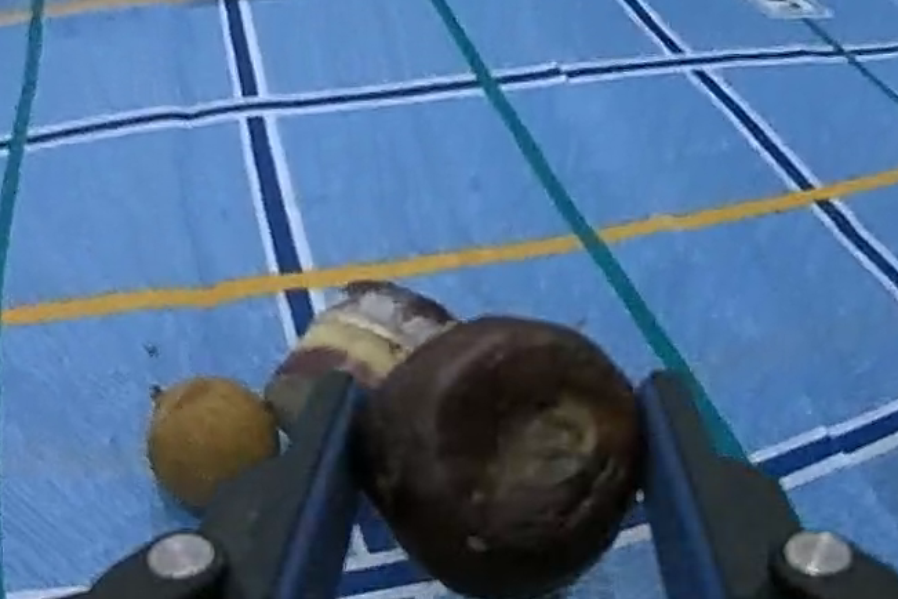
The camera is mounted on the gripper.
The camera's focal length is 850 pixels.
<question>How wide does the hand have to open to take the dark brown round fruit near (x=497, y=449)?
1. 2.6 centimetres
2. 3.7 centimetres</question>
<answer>2.</answer>
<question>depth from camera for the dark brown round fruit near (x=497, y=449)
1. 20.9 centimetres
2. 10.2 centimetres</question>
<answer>2.</answer>
